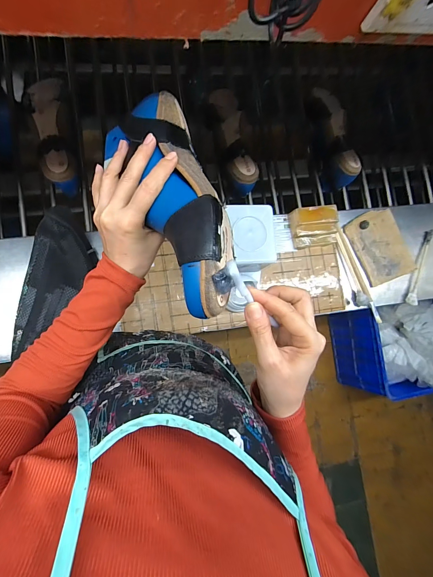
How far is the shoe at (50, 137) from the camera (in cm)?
57.2
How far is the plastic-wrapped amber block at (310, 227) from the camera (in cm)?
60.3
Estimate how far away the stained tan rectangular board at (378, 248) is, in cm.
64.5
